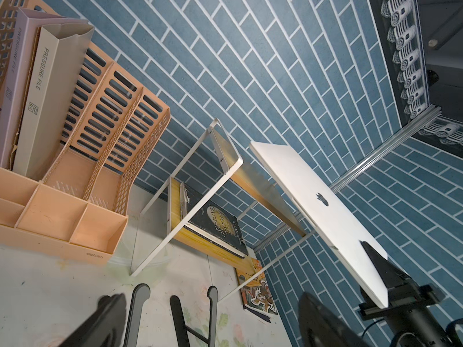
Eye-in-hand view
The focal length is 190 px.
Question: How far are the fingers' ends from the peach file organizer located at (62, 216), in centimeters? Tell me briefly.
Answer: Close to 41.0 cm.

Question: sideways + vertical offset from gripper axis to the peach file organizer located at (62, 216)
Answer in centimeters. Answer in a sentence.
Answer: Move 29.3 cm left and 13.5 cm down.

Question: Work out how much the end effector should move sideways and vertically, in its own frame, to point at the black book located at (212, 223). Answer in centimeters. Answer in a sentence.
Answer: It's 0.3 cm right and 22.0 cm down.

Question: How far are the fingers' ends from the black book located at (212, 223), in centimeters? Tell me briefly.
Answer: Close to 40.5 cm.

